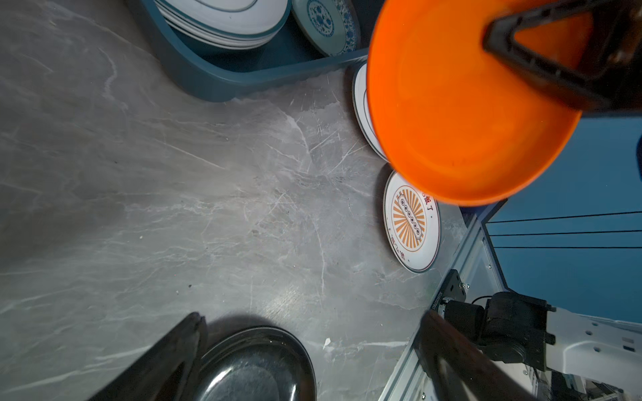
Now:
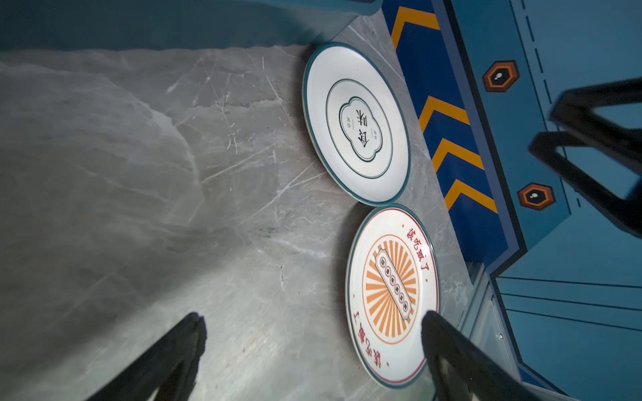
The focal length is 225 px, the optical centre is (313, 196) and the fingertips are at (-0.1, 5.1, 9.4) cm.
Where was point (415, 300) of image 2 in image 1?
[424, 229]
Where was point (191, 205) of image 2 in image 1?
[307, 163]
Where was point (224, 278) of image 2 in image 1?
[324, 201]
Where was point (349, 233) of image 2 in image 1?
[381, 183]
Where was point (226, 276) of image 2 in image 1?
[325, 200]
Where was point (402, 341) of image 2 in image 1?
[417, 251]
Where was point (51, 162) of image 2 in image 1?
[259, 142]
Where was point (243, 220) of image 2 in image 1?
[329, 172]
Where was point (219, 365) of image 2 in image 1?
[327, 242]
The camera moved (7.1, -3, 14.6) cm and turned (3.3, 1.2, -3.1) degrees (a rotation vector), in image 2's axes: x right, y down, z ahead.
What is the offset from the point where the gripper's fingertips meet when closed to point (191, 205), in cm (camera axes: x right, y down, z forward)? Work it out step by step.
In image 1: (307, 163)
Lens distortion: small
Without the rotation = (307, 163) rotated by (-3.3, -1.2, 3.1) degrees = (304, 176)
Disparity in x = 304 - 191 = 113 px
Pixels from centre = 304 - 313 = -9 px
Depth = (focal length · move right - pixels from centre · move ahead) / disparity = (225 · 7.1 - (-9) · 14.6) / 113 = (1597.5 - (-131.4)) / 113 = 1728.9 / 113 = 15.3 cm
Right of the camera = (x - centre x) · depth / focal length = (191 - 313) · 15.3 / 225 = -8.3 cm
Down from the camera = (y - centre y) · depth / focal length = (205 - 196) · 15.3 / 225 = 0.6 cm
From the fingertips = (right, down, depth) - fingertips = (-8.3, 0.6, 15.3) - (-0.1, 5.1, 9.4) = (-8.2, -4.5, 5.9) cm
Between the fingers? no
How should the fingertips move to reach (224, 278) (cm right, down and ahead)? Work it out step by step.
In image 1: (324, 201)
Lens distortion: small
Without the rotation = (324, 201) rotated by (-3.3, -1.2, 3.1) degrees = (319, 214)
Disparity in x = 319 - 224 = 95 px
Pixels from centre = 319 - 313 = 6 px
Depth = (focal length · move right - pixels from centre · move ahead) / disparity = (225 · 7.1 - 6 · 14.6) / 95 = (1597.5 - 87.6) / 95 = 1509.9 / 95 = 15.9 cm
Right of the camera ≈ -6.2 cm
Down from the camera ≈ 5.4 cm
From the fingertips = (right, down, depth) - fingertips = (-6.2, 5.4, 15.9) - (-0.1, 5.1, 9.4) = (-6.1, 0.3, 6.5) cm
Between the fingers? no
